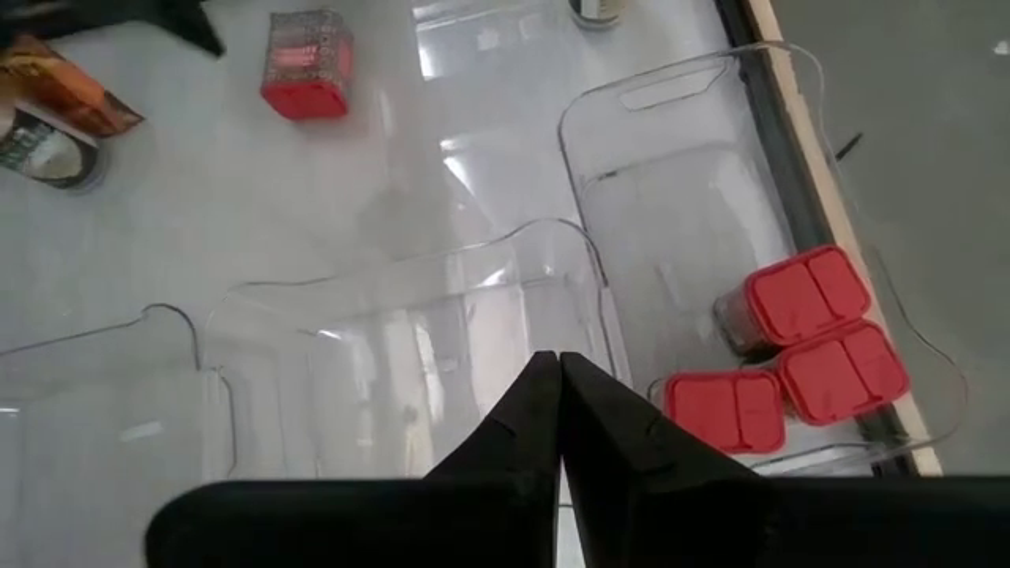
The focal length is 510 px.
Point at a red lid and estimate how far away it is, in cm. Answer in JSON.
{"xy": [843, 376], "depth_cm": 29.8}
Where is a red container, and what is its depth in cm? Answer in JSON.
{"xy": [723, 404], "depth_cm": 30.3}
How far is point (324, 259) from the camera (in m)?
0.446
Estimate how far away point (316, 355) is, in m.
0.427
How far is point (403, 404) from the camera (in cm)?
41.0
